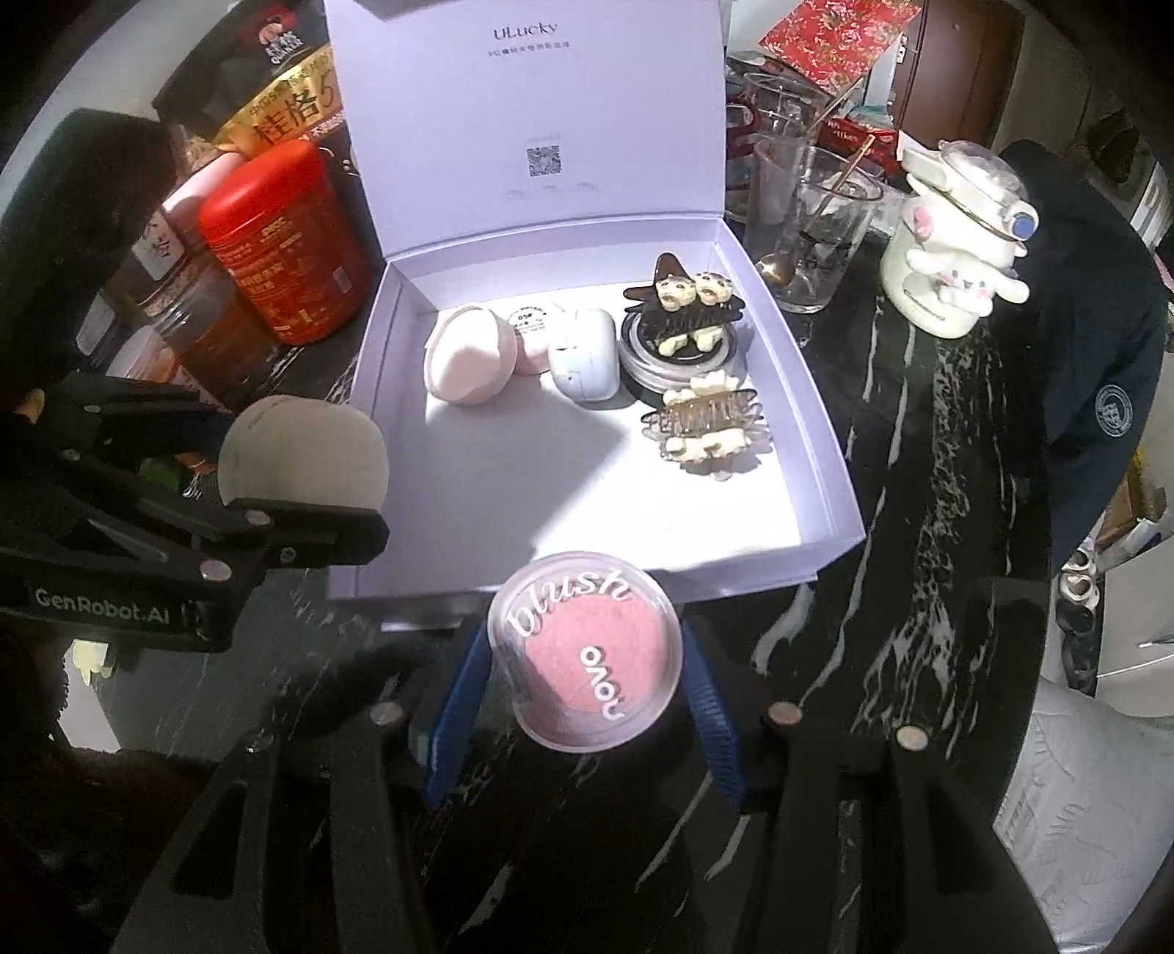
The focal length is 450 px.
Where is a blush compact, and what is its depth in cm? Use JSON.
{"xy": [585, 634], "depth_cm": 10.9}
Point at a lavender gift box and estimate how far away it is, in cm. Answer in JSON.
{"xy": [536, 160], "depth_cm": 19.5}
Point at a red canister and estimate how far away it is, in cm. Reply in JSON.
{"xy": [275, 223], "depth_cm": 18.8}
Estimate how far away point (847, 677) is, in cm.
17.8
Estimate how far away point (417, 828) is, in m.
0.17
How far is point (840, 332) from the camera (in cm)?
25.8
